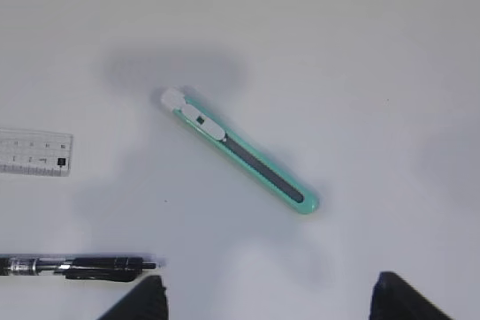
Q: If the jaws kept going straight ahead, would they pass within 1.8 cm of the green utility knife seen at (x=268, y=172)? True or false?
A: false
Q: can u tell if the ruler is left or right of gripper
A: From the hand's current position, the ruler is to the left.
Q: I'd like the distance from the camera to the ruler. In cm, please.
A: The ruler has a depth from the camera of 29.7 cm.
Q: Tell me how far into the scene the green utility knife sits, measured from the camera. In cm, please.
A: The green utility knife is at a depth of 29.2 cm.
